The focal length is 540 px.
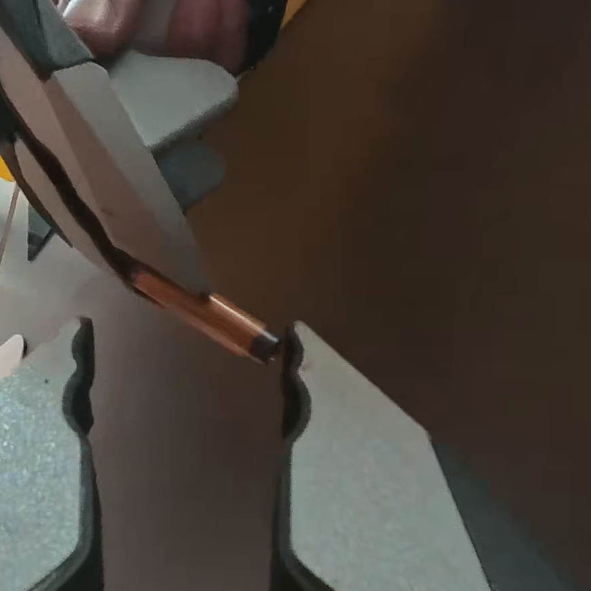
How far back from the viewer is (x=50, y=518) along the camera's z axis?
0.225ft

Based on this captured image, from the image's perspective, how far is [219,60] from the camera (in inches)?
8.40

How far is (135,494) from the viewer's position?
0.236m

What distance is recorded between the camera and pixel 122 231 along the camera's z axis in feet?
0.453

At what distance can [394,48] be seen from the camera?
10.07 inches

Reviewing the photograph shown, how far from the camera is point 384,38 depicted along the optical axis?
0.862 ft

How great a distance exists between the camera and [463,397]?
0.536 feet

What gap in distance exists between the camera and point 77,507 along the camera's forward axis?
0.071m

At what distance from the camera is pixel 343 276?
214 mm
